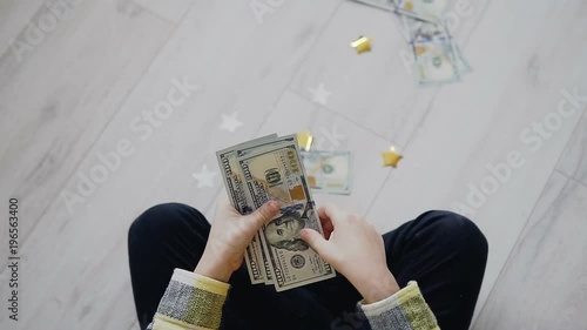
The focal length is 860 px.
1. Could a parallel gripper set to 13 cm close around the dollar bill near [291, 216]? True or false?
true
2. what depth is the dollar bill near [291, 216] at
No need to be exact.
90 cm
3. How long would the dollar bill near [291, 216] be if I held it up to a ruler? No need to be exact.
15 cm
